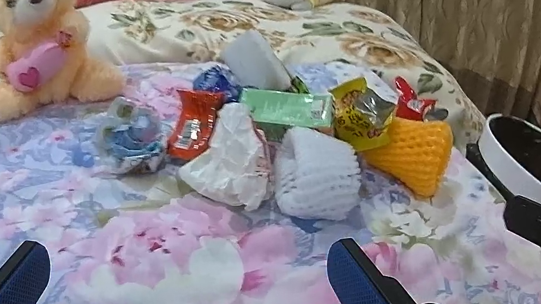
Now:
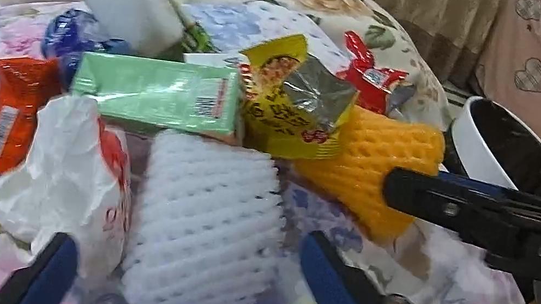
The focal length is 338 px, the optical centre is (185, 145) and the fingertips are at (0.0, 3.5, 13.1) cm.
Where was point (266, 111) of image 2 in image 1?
[346, 120]
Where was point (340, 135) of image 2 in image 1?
[387, 131]
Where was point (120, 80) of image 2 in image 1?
[266, 103]
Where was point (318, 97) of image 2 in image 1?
[375, 114]
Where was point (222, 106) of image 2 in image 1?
[324, 113]
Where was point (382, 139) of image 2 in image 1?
[412, 131]
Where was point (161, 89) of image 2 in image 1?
[290, 107]
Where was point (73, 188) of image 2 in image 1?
[242, 157]
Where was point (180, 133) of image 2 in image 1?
[303, 128]
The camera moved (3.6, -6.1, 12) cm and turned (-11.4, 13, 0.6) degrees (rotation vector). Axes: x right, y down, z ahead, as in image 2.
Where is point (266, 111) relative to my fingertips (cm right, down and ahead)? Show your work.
Match in image 1: (346, 120)
Lens distortion: large, but it has little effect on this depth
Without the rotation = (346, 120) rotated by (11.4, -13, -0.6) degrees = (263, 54)
Shift in y = 54 - 111 = -57 px
Pixels from centre = 54 - 145 = -91 px
Depth = (focal length * move down - pixels from centre * move ahead) / shift = (338 * (-6.1) - (-91) * 12) / (-57) = (-2061.8 - (-1092)) / (-57) = -969.8 / (-57) = 17.0 cm
Right of the camera: about 4.2 cm
Down from the camera: about -1.8 cm
Offset = (right, down, depth) - fingertips = (4.2, -1.8, 17.0) - (0.0, 3.5, 13.1) = (4.2, -5.3, 3.9) cm
Between the fingers? no
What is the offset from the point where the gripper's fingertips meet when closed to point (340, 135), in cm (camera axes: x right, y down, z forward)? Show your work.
Match in image 1: (387, 131)
Lens distortion: large, but it has little effect on this depth
Without the rotation = (387, 131) rotated by (11.4, -13, -0.6) degrees = (297, 65)
Shift in y = 65 - 135 = -70 px
Pixels from centre = 65 - 145 = -80 px
Depth = (focal length * move down - pixels from centre * move ahead) / shift = (338 * (-6.1) - (-80) * 12) / (-70) = (-2061.8 - (-960)) / (-70) = -1101.8 / (-70) = 15.7 cm
Right of the camera: about 7.8 cm
Down from the camera: about -0.5 cm
Offset = (right, down, depth) - fingertips = (7.8, -0.5, 15.7) - (0.0, 3.5, 13.1) = (7.8, -4.0, 2.6) cm
Between the fingers? no
